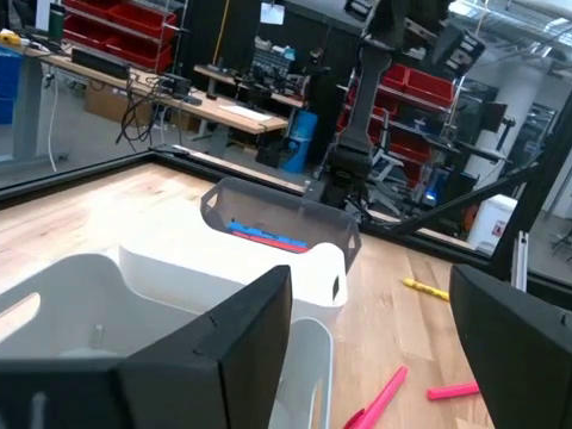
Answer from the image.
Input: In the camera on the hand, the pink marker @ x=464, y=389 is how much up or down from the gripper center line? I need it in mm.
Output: Down: 247 millimetres
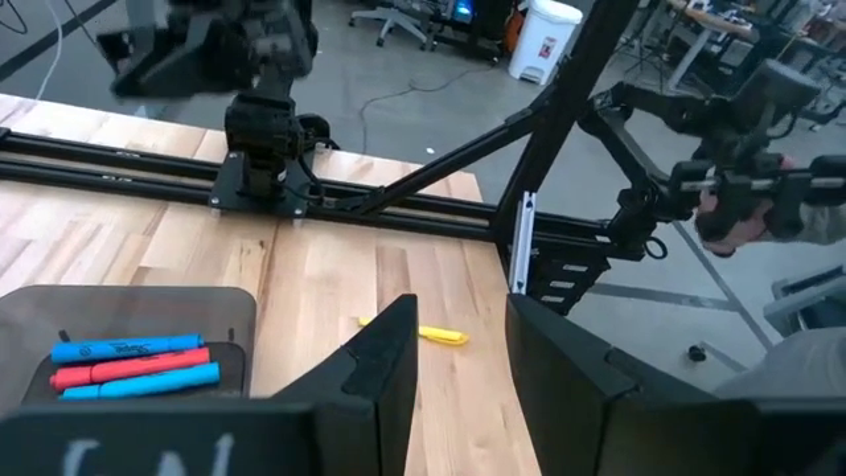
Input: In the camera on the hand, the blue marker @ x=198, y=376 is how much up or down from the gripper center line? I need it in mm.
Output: Down: 196 millimetres
